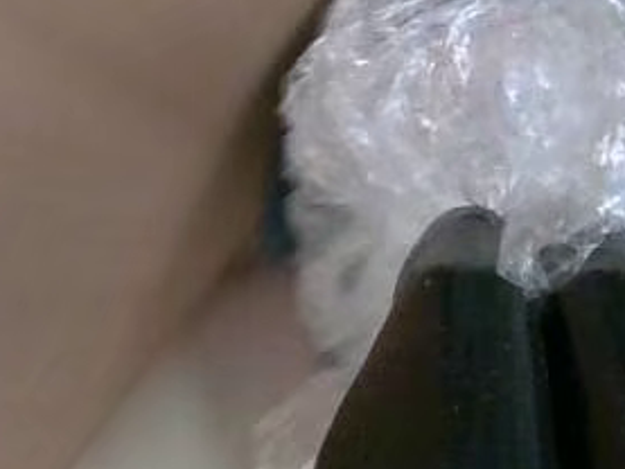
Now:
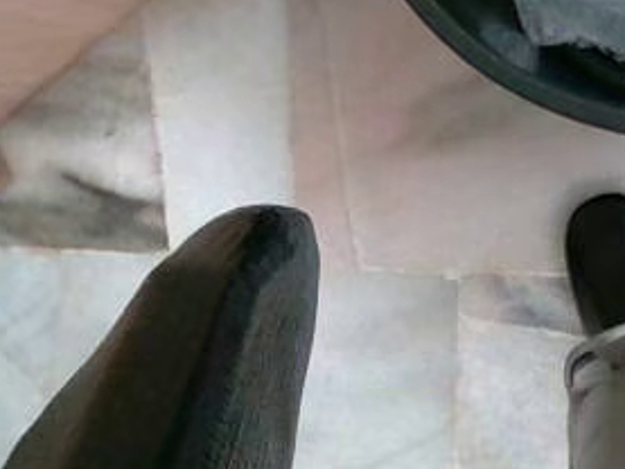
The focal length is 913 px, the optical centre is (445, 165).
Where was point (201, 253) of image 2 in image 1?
on the gripper
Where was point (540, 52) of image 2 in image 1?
hidden
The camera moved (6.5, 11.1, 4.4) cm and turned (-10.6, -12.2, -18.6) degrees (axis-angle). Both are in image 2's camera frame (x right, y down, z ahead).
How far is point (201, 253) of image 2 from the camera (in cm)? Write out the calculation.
Match in image 1: it moves with the camera, so can't triangulate
Estimated depth ≈ 8.2 cm
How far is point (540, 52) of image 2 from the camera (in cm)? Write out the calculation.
Match in image 1: hidden, so can't triangulate
Estimated depth ≈ 52.6 cm
